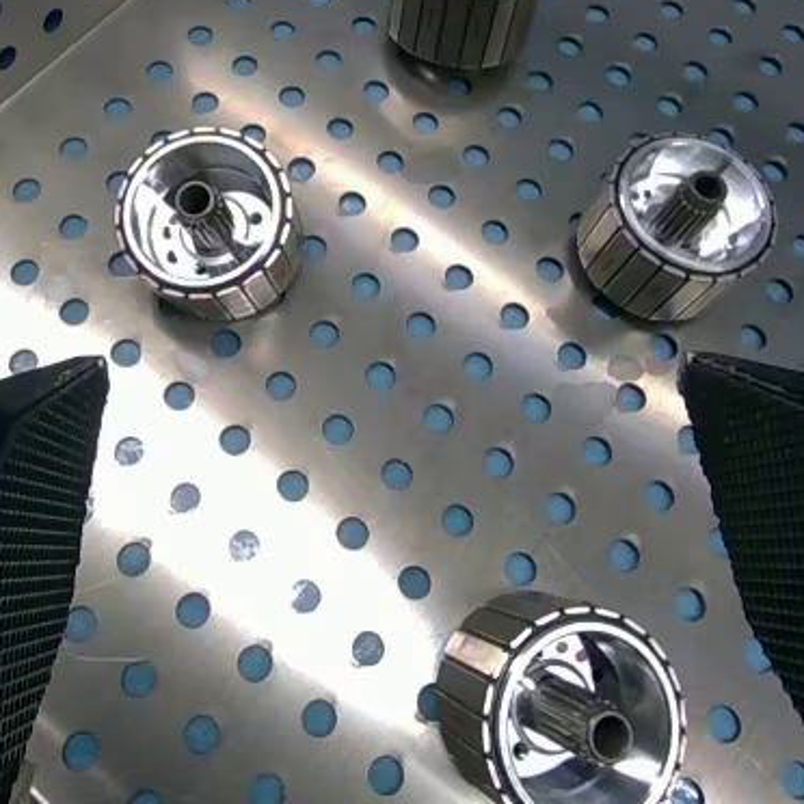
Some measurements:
> please estimate depth for the metal roller at (681, 219)
Report lengths in millimeters.
187
> Would you say the metal roller at (681, 219) is wider than 74 mm? Return a boolean.
False
